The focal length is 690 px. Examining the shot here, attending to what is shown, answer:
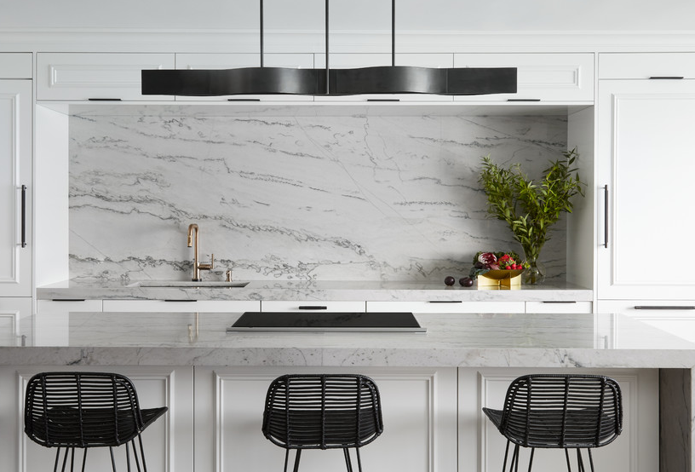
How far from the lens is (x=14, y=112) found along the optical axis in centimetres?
396

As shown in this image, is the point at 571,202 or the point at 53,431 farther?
the point at 571,202

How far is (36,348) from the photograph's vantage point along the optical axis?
228cm

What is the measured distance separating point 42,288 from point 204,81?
2.10 m

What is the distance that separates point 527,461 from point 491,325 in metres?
0.54

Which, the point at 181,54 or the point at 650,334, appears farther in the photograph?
the point at 181,54

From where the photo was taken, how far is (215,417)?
2.55m

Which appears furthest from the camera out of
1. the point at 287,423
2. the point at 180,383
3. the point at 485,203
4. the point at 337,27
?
the point at 485,203

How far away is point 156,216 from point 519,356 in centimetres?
299

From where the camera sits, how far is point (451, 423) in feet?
8.48

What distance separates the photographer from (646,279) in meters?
4.06

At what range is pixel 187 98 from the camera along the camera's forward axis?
13.1 feet

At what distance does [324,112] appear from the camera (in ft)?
14.5

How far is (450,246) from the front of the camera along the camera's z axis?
4.68 metres

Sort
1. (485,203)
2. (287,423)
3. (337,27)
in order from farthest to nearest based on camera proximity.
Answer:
(485,203) → (337,27) → (287,423)

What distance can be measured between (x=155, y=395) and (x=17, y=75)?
2.39m

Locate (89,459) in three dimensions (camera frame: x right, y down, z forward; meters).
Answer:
(-0.97, 0.84, 2.54)

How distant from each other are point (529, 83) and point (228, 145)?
1938 mm

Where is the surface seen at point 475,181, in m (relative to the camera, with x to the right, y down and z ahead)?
(0.85, -0.37, 4.66)

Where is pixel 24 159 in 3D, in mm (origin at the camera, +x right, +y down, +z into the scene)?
(-1874, -442, 3967)

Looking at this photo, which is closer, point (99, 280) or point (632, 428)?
point (632, 428)

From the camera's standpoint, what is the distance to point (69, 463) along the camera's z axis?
2.55 m

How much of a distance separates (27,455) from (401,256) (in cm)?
273
